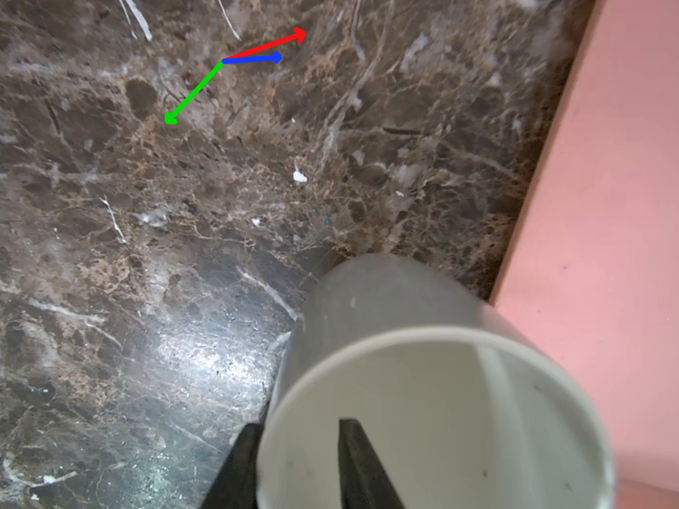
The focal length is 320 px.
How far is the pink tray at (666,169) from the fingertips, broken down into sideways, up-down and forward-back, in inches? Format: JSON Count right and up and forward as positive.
{"right_in": 6.3, "up_in": 2.2, "forward_in": 3.1}
